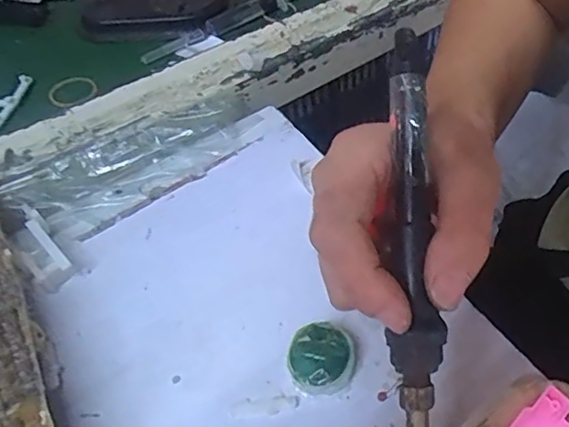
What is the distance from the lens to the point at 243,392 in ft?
0.979

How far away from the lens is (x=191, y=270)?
0.346 m

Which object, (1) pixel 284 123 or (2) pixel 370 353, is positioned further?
(1) pixel 284 123

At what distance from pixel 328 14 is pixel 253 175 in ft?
0.554

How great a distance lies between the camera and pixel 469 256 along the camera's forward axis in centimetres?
19.3

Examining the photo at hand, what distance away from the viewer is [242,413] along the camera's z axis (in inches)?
11.53

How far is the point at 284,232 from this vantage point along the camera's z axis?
1.164 feet

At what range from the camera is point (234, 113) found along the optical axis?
40.4 cm

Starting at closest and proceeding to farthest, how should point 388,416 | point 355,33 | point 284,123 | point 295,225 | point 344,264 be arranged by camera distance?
point 344,264, point 388,416, point 295,225, point 284,123, point 355,33

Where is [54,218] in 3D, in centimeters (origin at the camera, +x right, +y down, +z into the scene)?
(-13.2, 0.1, 37.5)

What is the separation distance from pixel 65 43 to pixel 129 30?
47 millimetres

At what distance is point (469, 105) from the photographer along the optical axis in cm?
26.5

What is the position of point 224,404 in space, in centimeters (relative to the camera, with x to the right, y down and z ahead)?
(-2.6, 9.3, 29.6)

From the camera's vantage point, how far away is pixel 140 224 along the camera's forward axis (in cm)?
36.6

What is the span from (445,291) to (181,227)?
0.208m

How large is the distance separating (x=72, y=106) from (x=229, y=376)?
22.4 cm

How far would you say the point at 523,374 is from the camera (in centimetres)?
27.9

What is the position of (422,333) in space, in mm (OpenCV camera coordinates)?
(50, 43, 197)

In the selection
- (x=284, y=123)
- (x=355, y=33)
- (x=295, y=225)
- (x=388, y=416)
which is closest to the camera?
(x=388, y=416)

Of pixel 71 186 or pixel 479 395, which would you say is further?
pixel 71 186

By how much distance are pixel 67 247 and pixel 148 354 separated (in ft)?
0.286

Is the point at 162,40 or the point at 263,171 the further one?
the point at 162,40

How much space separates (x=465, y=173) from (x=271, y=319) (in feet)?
0.496
